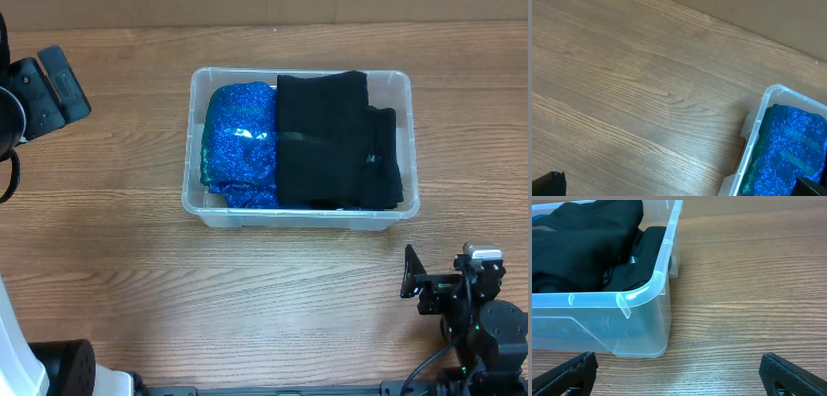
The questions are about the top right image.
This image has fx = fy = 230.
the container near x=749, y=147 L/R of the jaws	right
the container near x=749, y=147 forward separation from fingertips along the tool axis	10.3 inches
